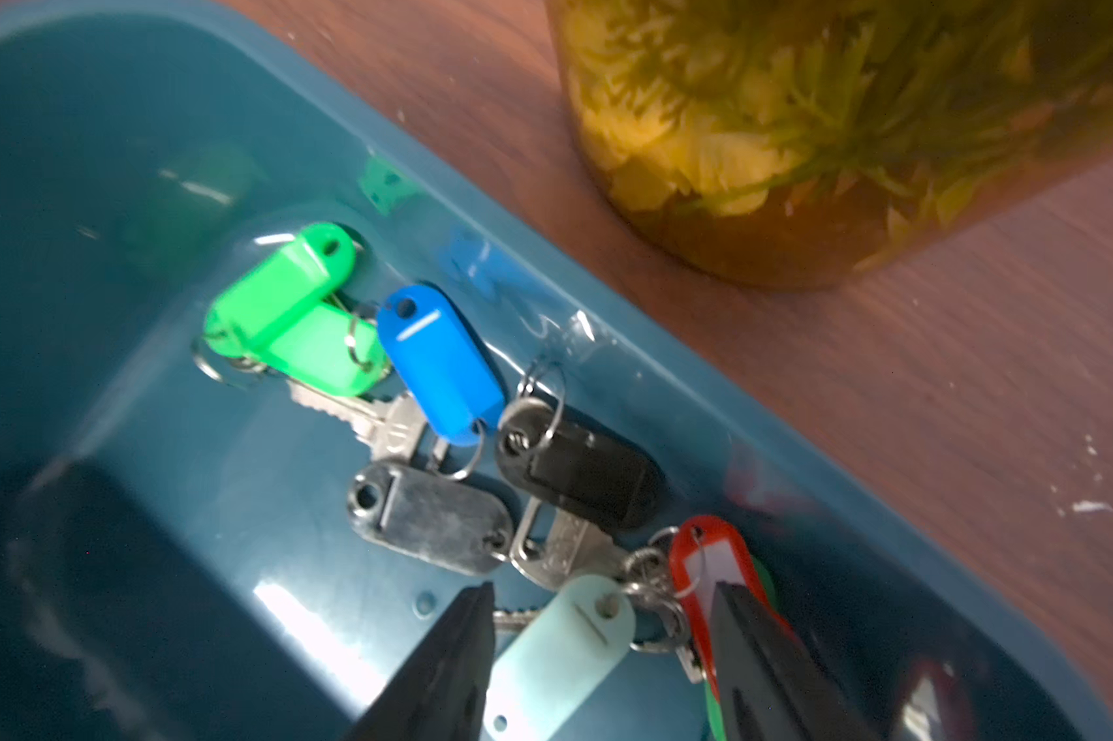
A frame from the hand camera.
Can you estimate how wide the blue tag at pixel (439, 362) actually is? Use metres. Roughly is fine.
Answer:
About 0.02 metres.
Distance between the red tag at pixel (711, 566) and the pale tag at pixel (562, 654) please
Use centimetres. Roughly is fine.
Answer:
They're about 5 centimetres apart.
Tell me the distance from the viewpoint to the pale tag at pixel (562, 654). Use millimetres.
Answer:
It's roughly 116 millimetres from the lens.
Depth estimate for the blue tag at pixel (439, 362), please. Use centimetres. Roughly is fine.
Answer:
Somewhere near 12 centimetres.
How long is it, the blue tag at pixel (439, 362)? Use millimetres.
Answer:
It comes to about 46 millimetres.
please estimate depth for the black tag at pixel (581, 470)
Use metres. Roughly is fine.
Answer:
Approximately 0.12 metres.
